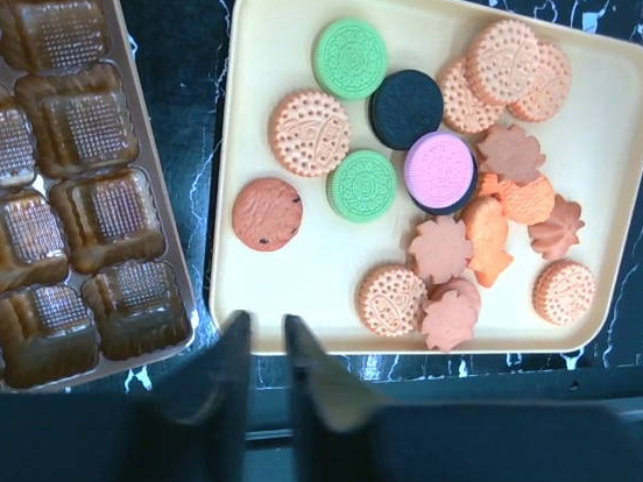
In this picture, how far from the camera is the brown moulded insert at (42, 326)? 20.5 cm
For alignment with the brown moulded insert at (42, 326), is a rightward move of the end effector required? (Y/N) N
